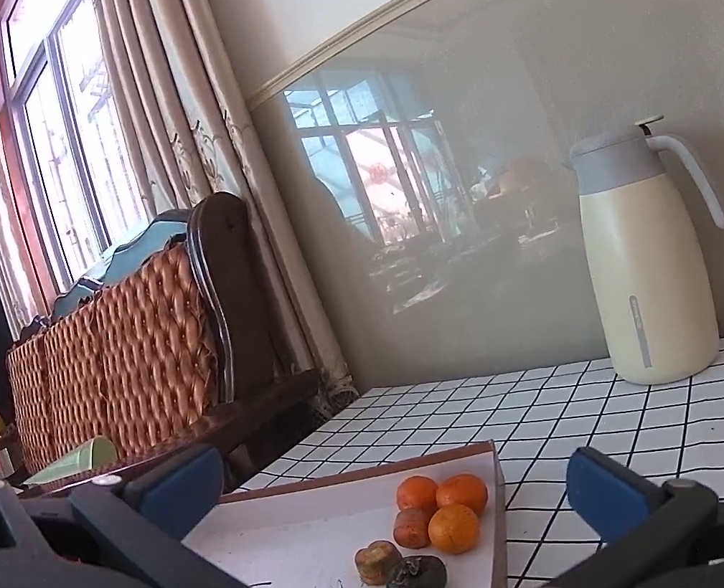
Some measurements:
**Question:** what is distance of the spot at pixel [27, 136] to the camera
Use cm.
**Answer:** 195.2 cm

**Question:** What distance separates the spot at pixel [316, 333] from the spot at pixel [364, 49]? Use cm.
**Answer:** 48.5 cm

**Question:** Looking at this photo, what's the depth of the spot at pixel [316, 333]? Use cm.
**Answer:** 93.9 cm

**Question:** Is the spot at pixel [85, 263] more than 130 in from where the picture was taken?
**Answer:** no

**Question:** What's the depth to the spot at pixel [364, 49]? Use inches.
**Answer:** 30.6 in

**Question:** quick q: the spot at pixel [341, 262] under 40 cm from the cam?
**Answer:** no

